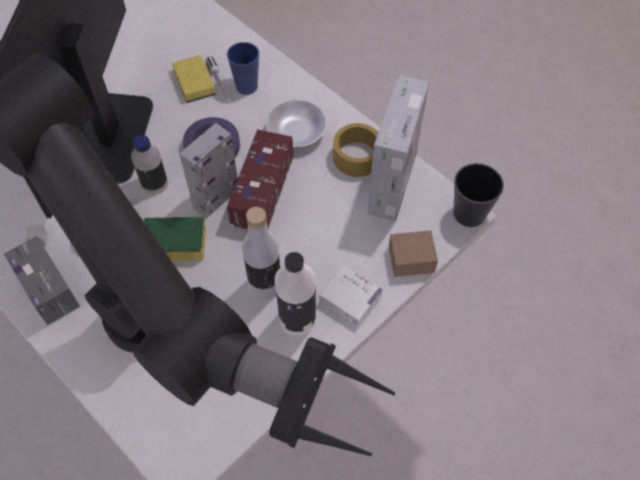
How far off is the bottle at pixel (149, 166) from whoever took this picture (feet)?
4.6 feet
Tell me the distance from the viewpoint to the box at pixel (210, 169). Answer in feet.
4.4 feet
Determine whether point (293, 308) or point (272, 226) is closer to the camera.
Point (293, 308)
closer to camera: point (390, 402) or point (220, 193)?
Point (220, 193)
whats closer to the camera point (301, 334) or point (306, 432)
Point (306, 432)
